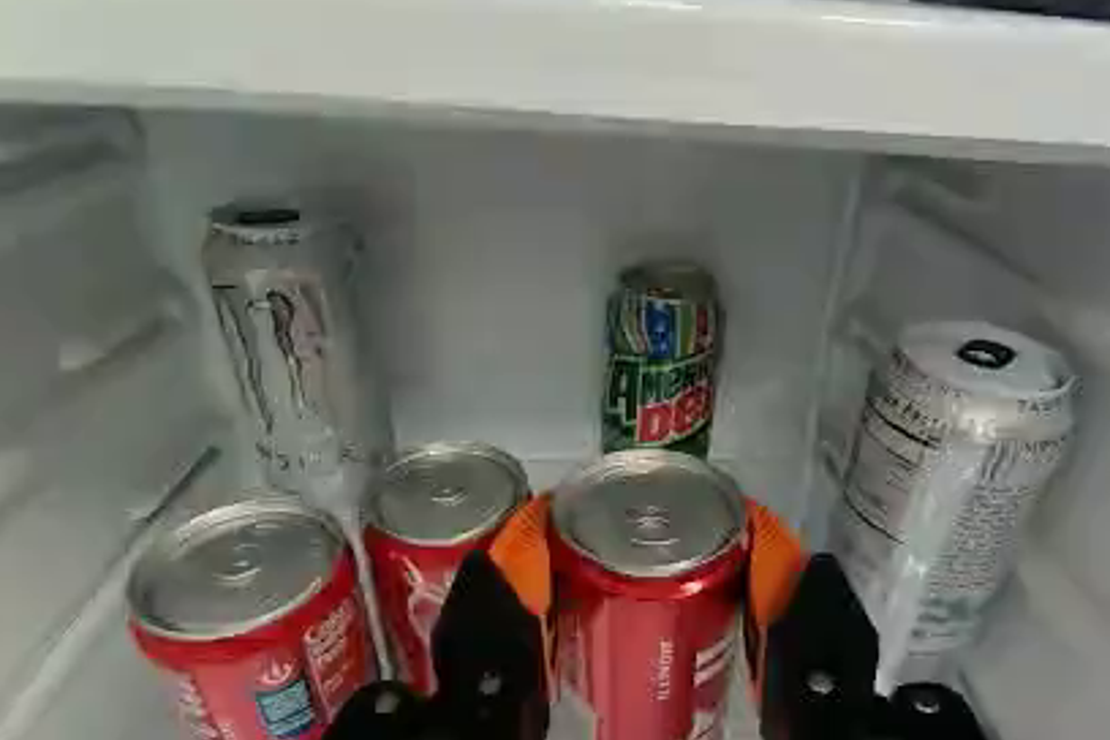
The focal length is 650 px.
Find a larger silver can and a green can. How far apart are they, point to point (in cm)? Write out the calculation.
Larger silver can: pixel (945, 466), depth ≈ 21.1 cm
Green can: pixel (662, 371), depth ≈ 34.7 cm
Offset across the image ≈ 9.9 cm
Depth offset = 34.7 - 21.1 = 13.6 cm
Total distance = √(offset across the image² + depth offset²) = √(9.9² + 13.6²) = 16.8 cm
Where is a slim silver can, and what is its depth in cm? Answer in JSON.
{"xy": [295, 344], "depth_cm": 28.8}
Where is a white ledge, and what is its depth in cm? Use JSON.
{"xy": [572, 31], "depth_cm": 8.5}
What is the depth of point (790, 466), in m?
0.44
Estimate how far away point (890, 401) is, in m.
0.22
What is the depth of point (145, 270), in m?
0.32
